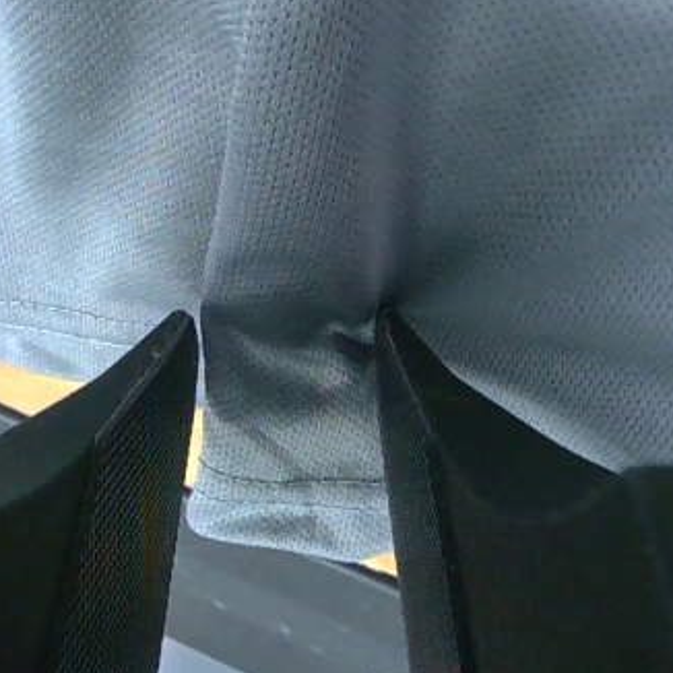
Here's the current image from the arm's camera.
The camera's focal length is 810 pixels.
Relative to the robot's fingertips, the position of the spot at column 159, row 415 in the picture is lower.
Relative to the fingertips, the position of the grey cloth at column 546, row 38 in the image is higher.
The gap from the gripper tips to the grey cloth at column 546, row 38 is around 73 millimeters.
